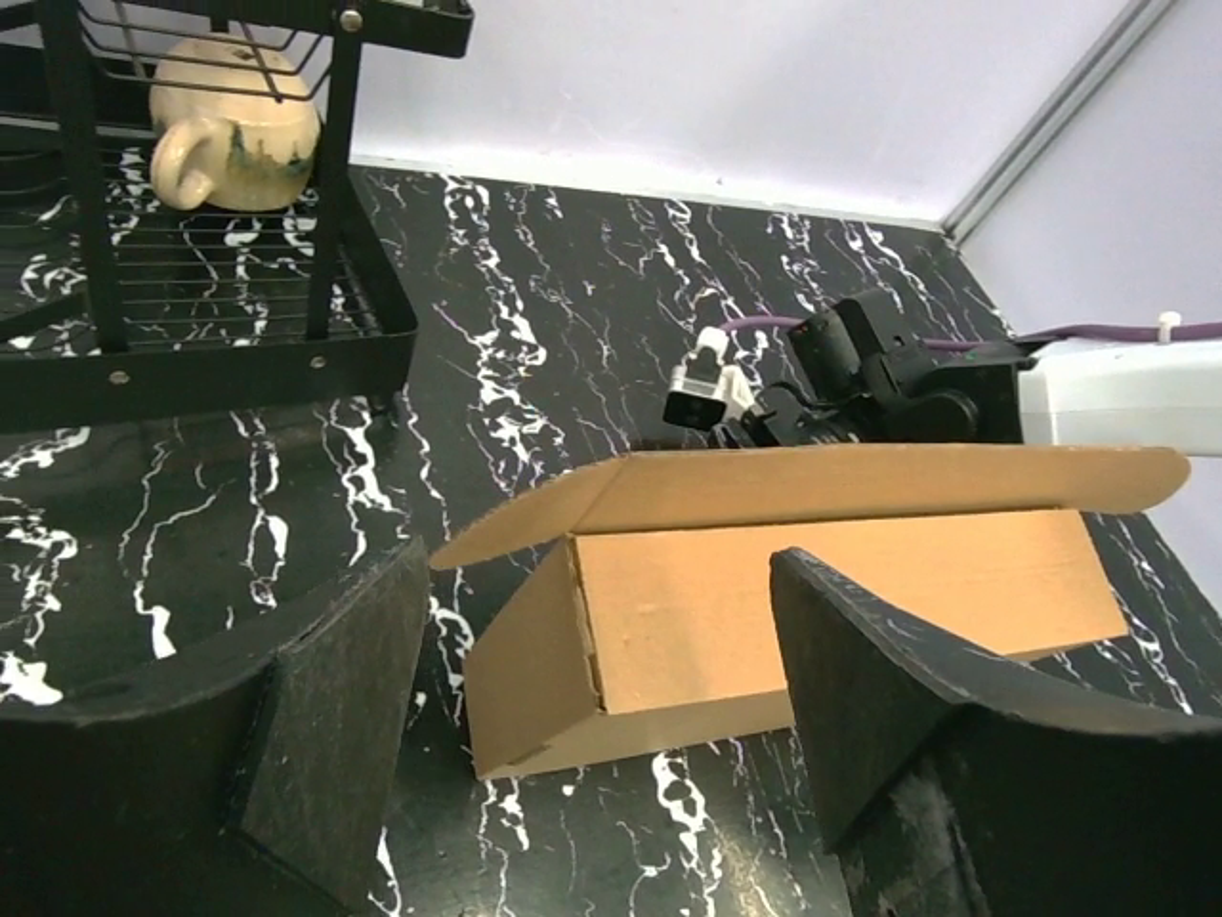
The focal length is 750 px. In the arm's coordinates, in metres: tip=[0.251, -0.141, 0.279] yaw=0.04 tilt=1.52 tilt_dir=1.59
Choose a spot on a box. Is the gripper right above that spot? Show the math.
Box: at (634, 648)
Where the gripper would land: (423, 829)
Error right in the image ≈ 0.040 m
Error up in the image ≈ 0.024 m
Image right, in the arm's axes = (cos(yaw), sin(yaw)) = (cos(0.04), sin(0.04)) = (0.999, 0.040)
Image up, in the arm's axes = (-sin(yaw), cos(yaw)) = (-0.040, 0.999)
Move = error right * image right + error up * image up = 0.040 * (0.999, 0.040) + 0.024 * (-0.040, 0.999) = (0.039, 0.026) m
New position = tip + move = (0.251, -0.141) + (0.039, 0.026) = (0.290, -0.115) m
Length of the move = sqrt(0.039^2 + 0.026^2) = 0.047 m
Lined up (within 0.02 m)? 0.047 >= 0.02, so no
